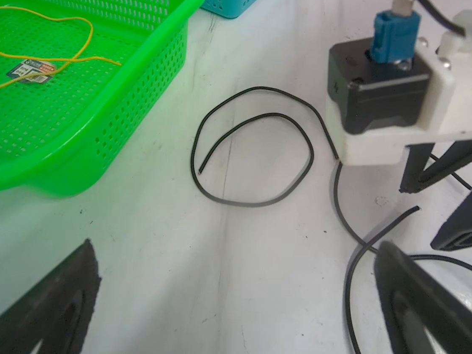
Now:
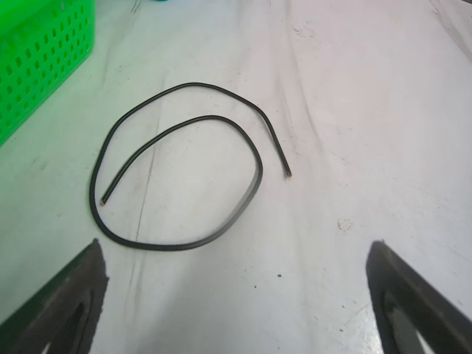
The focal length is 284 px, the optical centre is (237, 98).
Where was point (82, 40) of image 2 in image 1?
[180, 57]
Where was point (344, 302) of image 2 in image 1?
hidden
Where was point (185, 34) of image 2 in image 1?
[251, 47]
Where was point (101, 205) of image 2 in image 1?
[198, 174]
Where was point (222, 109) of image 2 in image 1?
[281, 107]
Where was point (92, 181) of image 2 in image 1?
[192, 158]
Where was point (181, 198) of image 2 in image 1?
[252, 172]
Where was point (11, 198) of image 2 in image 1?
[143, 166]
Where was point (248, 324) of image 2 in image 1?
[301, 259]
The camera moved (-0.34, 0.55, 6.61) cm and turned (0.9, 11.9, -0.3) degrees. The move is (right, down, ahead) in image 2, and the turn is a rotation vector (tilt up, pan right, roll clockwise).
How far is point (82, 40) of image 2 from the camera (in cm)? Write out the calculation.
In image 1: (180, 57)
Lens distortion: small
Corrected for the turn = (180, 57) rotated by (-0.9, -11.9, 0.3) degrees = (115, 58)
Shift in x = 115 - 82 = 33 px
Pixels from centre = 115 - 237 = -122 px
Depth = (focal length * move right - pixels from centre * move ahead) / shift = (284 * (-0.34) - (-122) * 6.61) / 33 = (-96.56 - (-806.42)) / 33 = 709.86 / 33 = 21.5 cm
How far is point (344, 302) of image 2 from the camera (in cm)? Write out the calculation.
In image 1: hidden, so can't triangulate
Depth by eye ≈ 16.0 cm
